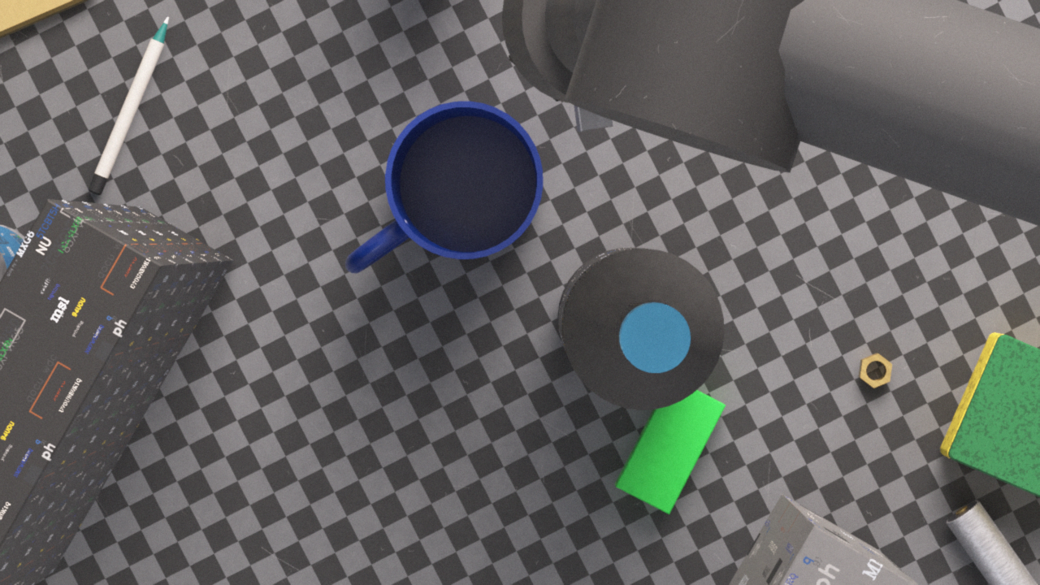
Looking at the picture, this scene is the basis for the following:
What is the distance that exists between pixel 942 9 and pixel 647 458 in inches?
18.11

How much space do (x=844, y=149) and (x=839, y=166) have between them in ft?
1.33

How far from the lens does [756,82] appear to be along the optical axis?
1069 mm

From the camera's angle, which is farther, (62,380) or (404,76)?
(404,76)

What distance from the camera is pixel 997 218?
1.50m

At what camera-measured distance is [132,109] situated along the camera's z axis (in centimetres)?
148.8

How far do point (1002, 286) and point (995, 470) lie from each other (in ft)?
0.34

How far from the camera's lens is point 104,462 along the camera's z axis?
4.701 ft

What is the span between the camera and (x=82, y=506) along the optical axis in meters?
1.45

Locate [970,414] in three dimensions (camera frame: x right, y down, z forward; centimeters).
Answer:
(23.6, 6.4, 146.4)

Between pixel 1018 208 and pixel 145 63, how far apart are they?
57.3 centimetres

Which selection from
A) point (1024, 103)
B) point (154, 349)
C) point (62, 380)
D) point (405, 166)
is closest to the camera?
point (1024, 103)

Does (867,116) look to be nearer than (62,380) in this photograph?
Yes

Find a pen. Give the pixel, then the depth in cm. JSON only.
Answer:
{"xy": [128, 110], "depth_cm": 148.8}

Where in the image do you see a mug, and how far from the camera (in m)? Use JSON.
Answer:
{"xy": [457, 184], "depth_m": 1.493}

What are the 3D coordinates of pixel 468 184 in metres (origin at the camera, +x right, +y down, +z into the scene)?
(-0.028, -0.058, 1.493)

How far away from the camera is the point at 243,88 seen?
4.907ft

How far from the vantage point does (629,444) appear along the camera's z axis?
1.50m

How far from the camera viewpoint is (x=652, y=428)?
1.48m
